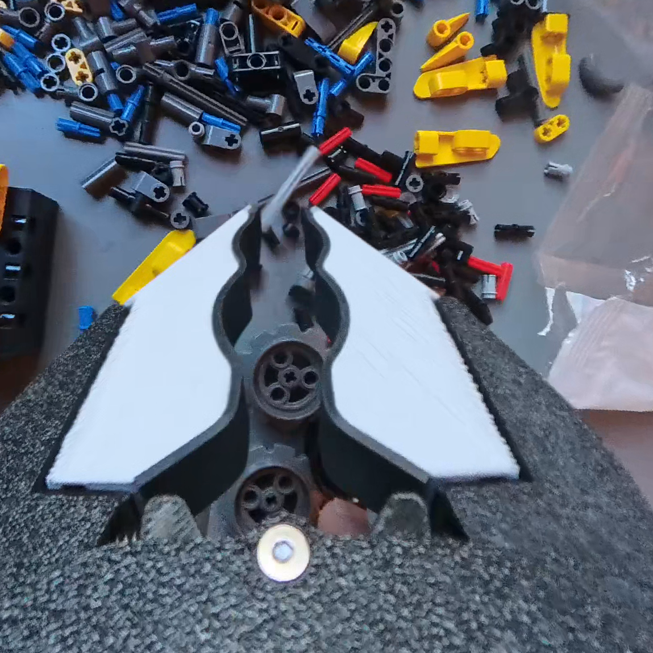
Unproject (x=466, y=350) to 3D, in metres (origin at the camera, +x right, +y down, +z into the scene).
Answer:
(0.025, 0.003, 0.089)

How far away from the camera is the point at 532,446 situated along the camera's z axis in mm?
74

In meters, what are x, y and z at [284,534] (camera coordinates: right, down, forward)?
(-0.006, 0.025, 0.063)

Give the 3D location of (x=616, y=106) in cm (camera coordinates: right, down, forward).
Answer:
(12.9, -10.2, 20.5)

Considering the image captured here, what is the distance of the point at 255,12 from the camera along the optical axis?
0.16 m

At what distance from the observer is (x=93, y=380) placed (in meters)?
0.08

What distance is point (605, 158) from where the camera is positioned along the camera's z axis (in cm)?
20.6

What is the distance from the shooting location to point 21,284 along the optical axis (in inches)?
5.67

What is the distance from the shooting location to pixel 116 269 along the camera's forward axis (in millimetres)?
171

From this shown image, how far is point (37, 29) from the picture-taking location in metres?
0.15

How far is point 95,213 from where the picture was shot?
16.7cm

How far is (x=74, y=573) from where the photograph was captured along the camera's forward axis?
0.05 meters
